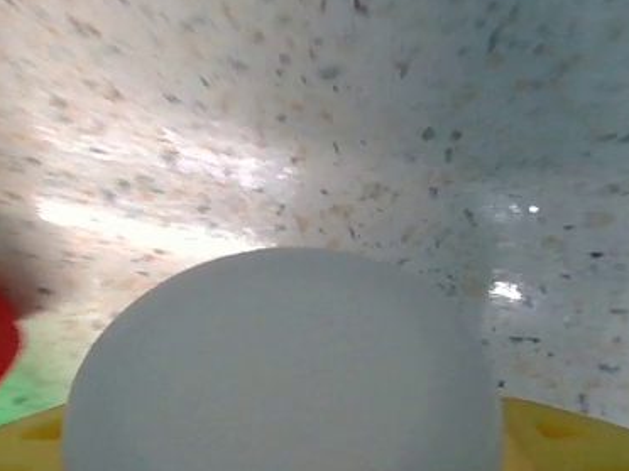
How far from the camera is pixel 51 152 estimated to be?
5.23 inches

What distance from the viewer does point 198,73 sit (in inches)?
4.69

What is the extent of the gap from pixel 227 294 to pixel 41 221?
83 millimetres

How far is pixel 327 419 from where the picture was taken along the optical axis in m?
0.065

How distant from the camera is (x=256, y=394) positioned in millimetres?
67

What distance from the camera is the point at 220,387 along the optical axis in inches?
2.66

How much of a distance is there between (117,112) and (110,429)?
0.249ft

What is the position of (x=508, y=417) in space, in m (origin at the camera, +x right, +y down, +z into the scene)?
(0.024, 0.022, 0.084)

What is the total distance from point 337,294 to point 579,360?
3.19 inches

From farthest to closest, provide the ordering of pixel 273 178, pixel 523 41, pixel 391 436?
pixel 273 178 → pixel 523 41 → pixel 391 436

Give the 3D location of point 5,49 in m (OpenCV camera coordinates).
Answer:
(-0.059, -0.036, 0.123)

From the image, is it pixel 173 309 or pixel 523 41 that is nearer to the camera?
pixel 173 309

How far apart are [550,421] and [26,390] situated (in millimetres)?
135

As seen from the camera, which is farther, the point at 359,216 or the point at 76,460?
the point at 359,216

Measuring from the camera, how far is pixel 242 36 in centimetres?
11.4

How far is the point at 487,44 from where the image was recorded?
0.356 ft

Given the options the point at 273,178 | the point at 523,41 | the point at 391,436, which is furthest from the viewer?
the point at 273,178

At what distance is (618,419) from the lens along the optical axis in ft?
0.469

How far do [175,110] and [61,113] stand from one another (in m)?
0.024

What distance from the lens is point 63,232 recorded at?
0.142 m

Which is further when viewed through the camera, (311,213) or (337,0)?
(311,213)

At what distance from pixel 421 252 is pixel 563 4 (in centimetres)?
5.2

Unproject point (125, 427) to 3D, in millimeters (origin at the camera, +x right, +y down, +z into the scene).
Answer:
(-18, 19, 65)
